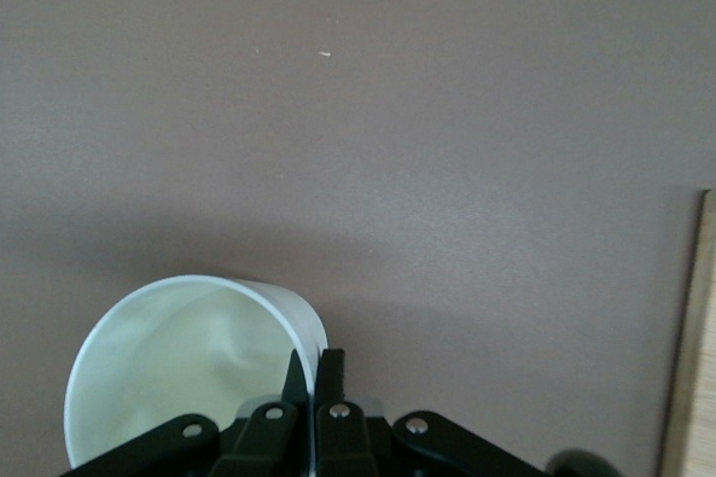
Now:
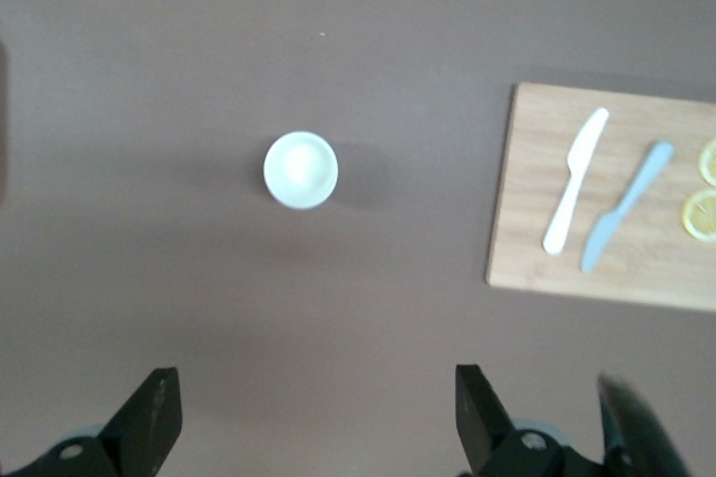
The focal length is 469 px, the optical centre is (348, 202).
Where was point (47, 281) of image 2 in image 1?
out of view
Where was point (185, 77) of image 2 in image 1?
[31, 104]
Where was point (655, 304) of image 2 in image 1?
out of view
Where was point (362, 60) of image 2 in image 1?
[397, 108]
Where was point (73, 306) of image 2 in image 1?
out of view
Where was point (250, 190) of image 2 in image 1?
hidden
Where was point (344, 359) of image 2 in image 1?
out of view
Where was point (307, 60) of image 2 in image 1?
[284, 97]
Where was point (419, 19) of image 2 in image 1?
[515, 43]
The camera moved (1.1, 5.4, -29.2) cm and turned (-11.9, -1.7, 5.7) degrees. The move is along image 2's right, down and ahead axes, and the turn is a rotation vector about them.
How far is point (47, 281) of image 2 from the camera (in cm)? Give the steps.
Same point in image 1: out of view, so can't triangulate
Estimated depth ~ 58.4 cm
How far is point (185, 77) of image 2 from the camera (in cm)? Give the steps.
Same point in image 1: (31, 104)
Lens distortion: small
Corrected for the turn = (31, 104) rotated by (11.9, 1.7, -5.7) degrees = (19, 33)
Parallax in x = 19 - 185 = -166 px
Pixels from centre = 19 - 348 = -329 px
Depth = (focal length * move right - pixels from centre * move ahead) / parallax = (469 * 1.1 - (-329) * (-29.2)) / (-166) = (515.9 - 9606.8) / (-166) = -9090.9 / (-166) = 54.8 cm
